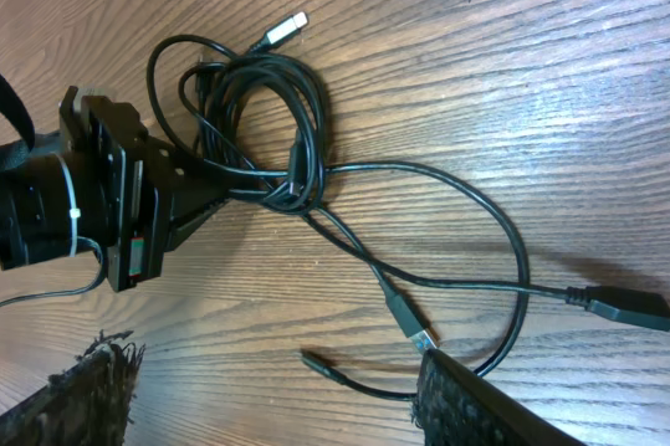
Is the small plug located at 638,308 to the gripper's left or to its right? right
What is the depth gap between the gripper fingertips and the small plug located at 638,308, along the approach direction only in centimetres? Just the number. 6.5
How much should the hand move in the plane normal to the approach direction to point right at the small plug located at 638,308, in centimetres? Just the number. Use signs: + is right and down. (14.8, 3.1)
